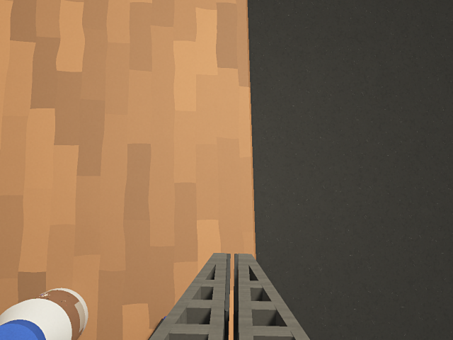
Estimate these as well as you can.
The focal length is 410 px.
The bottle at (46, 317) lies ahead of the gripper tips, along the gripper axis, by 89 mm.
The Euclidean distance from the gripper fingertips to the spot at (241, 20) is 325 mm.
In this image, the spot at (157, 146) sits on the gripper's left.
